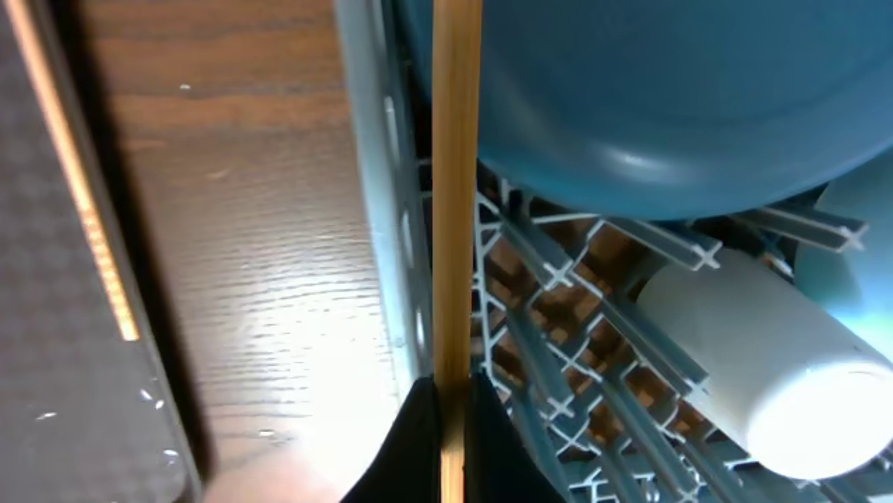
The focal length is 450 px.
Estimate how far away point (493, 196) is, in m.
0.225
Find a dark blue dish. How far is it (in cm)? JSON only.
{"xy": [670, 99], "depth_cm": 13.0}
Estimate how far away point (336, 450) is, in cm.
28.3
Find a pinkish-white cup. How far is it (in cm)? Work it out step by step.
Pixel: (761, 358)
Endpoints: (718, 427), (814, 304)
Size in the image = sqrt((814 - 718)^2 + (427 - 304)^2) = 156 px
Actual size: about 6.3 cm
Distance from the camera = focal length * actual size / size in the image = 450 * 6.3 / 156 = 18.2 cm
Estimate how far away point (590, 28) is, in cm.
12.6
